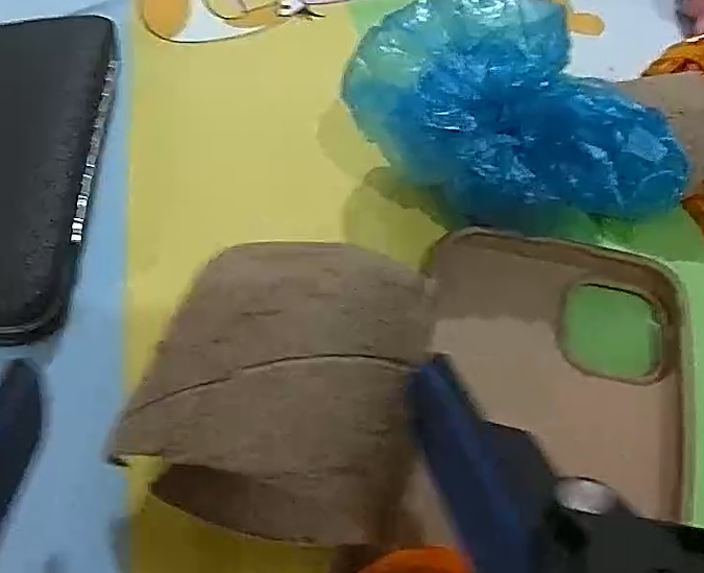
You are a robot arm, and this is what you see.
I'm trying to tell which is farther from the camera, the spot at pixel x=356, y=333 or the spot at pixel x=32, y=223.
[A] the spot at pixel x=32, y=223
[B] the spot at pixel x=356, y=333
A
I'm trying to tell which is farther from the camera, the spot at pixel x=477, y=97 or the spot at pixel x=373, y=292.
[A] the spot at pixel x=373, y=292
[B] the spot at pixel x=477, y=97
B
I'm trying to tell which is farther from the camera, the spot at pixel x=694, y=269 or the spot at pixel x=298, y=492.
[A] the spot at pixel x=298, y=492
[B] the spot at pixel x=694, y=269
B
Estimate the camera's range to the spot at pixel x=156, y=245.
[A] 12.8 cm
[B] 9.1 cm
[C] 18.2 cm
C
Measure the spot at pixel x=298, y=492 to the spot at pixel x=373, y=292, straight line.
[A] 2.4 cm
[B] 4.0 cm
B
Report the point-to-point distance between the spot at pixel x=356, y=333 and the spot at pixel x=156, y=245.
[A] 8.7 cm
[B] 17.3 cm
A
